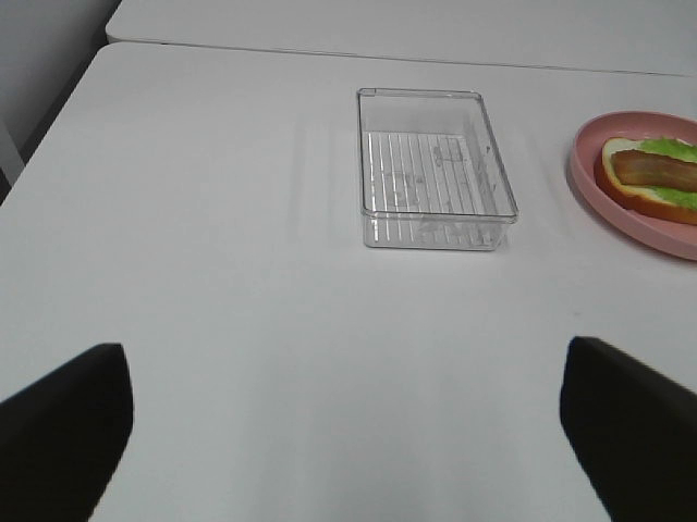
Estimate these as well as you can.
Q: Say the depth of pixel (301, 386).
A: 38.2 centimeters
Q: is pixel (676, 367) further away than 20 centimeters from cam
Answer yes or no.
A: yes
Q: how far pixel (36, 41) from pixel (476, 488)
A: 66.9 centimeters
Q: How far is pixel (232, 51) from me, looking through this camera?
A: 68.6 centimeters
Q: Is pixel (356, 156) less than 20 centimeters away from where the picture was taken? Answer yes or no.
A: no
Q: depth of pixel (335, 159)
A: 55.8 centimeters
